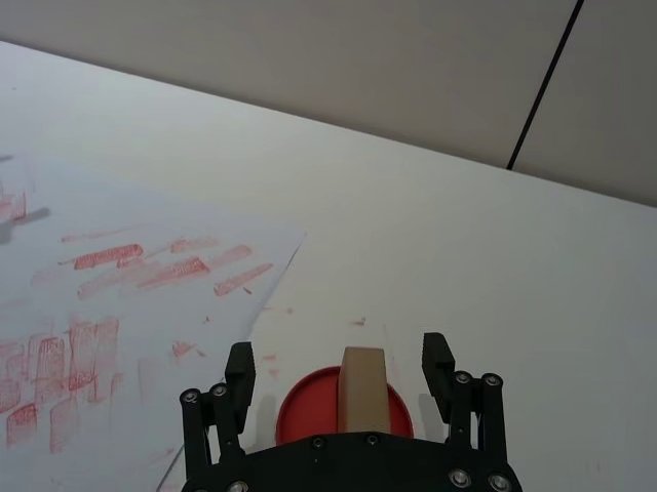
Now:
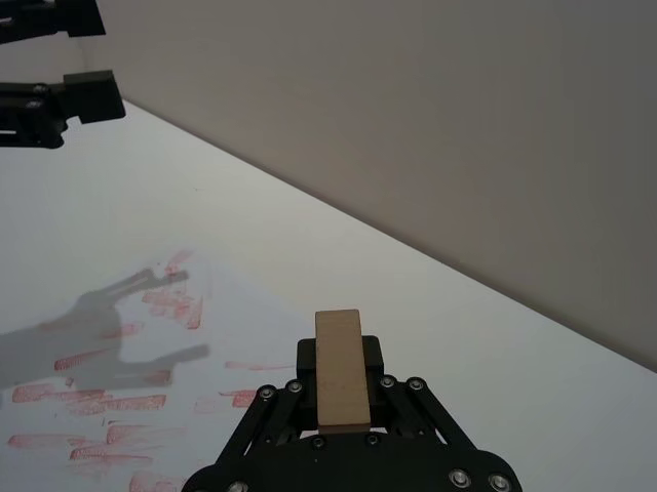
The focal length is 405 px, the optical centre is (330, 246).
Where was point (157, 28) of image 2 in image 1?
out of view
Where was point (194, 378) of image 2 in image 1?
[28, 256]
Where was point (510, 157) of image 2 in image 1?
out of view
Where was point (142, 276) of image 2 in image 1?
out of view
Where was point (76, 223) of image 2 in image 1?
out of view
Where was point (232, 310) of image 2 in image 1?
[62, 196]
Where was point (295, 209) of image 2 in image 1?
[120, 106]
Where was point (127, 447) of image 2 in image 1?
out of view
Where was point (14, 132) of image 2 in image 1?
out of view
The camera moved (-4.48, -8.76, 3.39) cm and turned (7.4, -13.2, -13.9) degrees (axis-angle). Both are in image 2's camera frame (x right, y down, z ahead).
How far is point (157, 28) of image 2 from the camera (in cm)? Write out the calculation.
Same point in image 1: out of view, so can't triangulate
Depth ~ 51.2 cm
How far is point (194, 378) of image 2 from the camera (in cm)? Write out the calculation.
Same point in image 1: (28, 256)
Lens distortion: small
Without the rotation = (28, 256) rotated by (-7.4, 13.2, 13.9) degrees = (153, 250)
Parallax in y = 250 - 378 = -128 px
Pixels from centre = 250 - 246 = 4 px
Depth = (focal length * move down - pixels from centre * move ahead) / parallax = (405 * (-8.76) - 4 * 3.39) / (-128) = (-3547.8 - 13.56) / (-128) = -3561.36 / (-128) = 27.8 cm
